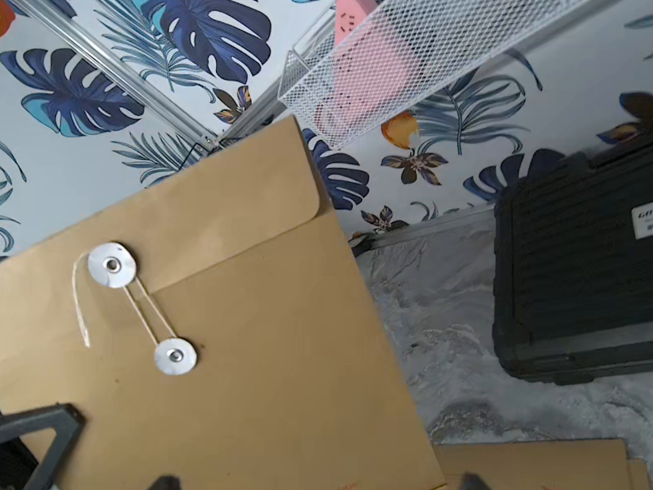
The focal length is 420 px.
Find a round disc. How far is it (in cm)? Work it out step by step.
Pixel: (112, 264)
Edges: (89, 273), (134, 258)
Size in pixels = sqrt((134 - 89)^2 + (273 - 258)^2) = 47 px
True size ≈ 2.5 cm
Depth = focal length * true size / size in pixels = 420 * 2.5 / 47 = 22.3 cm
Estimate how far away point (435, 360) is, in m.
0.670
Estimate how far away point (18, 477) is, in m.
0.270
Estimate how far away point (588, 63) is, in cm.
52.2
